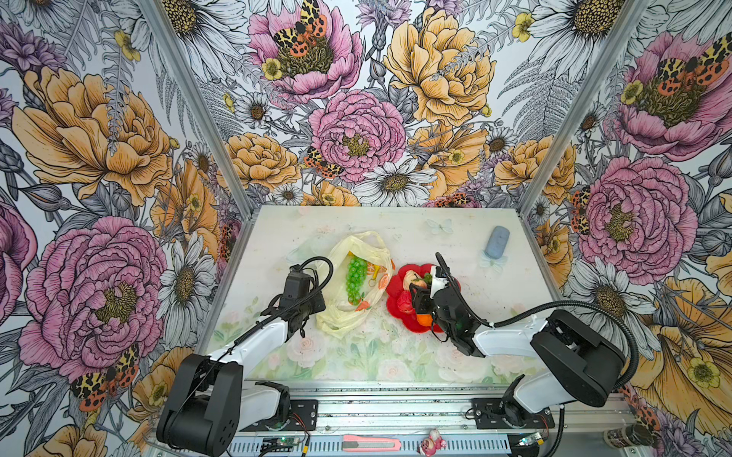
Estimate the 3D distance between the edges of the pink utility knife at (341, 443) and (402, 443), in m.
0.148
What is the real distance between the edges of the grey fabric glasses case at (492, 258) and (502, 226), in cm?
15.9
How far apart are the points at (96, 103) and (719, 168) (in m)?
1.251
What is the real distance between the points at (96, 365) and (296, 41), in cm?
90.2
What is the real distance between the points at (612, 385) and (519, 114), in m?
0.827
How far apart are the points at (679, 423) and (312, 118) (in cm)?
124.5
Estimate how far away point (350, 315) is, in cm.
87.2
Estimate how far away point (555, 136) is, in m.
1.020
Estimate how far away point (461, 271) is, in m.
1.057
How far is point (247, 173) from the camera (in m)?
1.131
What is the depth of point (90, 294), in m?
0.577
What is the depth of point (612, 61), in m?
0.804
